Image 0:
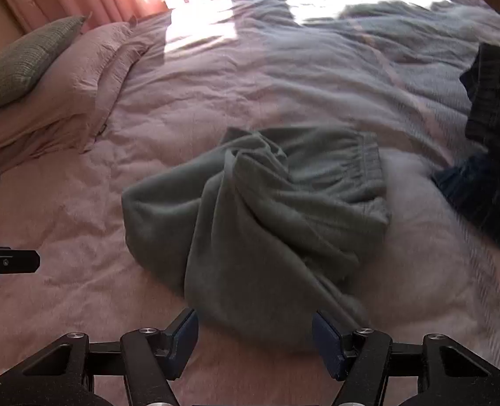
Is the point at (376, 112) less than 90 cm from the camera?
Yes.
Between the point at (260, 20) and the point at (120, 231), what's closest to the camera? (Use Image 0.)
The point at (120, 231).
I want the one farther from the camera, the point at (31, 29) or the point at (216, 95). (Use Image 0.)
The point at (31, 29).
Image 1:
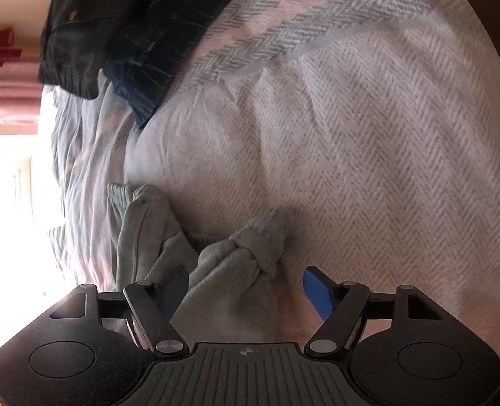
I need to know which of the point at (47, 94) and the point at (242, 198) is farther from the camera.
The point at (47, 94).
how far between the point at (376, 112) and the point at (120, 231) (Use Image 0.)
About 51.8 cm.
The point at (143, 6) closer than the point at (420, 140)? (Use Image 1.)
No.
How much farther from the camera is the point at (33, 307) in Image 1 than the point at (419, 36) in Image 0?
44.3 cm.
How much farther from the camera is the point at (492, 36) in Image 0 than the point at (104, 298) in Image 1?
54.3 cm.
